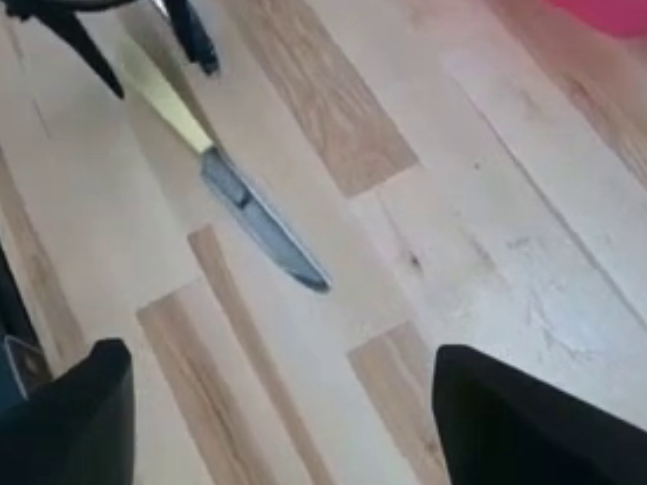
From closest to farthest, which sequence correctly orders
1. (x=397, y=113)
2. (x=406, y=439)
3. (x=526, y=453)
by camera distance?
1. (x=526, y=453)
2. (x=406, y=439)
3. (x=397, y=113)

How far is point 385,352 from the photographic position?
1.288 feet

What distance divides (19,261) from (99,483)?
38.0cm

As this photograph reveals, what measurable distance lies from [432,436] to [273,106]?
20.9 cm

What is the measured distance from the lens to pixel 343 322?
40.0 centimetres

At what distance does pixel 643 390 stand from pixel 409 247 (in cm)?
12.9

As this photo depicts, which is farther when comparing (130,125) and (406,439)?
(130,125)

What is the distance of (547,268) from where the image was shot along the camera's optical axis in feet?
1.327

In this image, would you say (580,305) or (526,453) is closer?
(526,453)

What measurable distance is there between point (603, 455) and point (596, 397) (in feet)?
1.061

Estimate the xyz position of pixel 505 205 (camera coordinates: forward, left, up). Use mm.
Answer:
(419, -94, 20)

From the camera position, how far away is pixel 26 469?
6.4 cm

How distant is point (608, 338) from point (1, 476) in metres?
0.365

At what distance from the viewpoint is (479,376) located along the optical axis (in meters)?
0.096

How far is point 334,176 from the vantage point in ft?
1.421

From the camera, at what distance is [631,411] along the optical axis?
1.228 ft

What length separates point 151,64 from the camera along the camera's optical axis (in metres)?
0.474

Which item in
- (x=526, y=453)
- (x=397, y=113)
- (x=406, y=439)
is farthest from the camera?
(x=397, y=113)

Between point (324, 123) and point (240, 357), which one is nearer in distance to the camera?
point (240, 357)

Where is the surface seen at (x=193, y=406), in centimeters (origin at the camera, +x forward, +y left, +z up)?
(38.8, 6.8, -8.5)

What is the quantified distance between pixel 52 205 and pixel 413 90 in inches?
8.80

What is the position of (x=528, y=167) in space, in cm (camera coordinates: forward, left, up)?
(42.7, -10.8, 4.0)

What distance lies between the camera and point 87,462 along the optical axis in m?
0.075
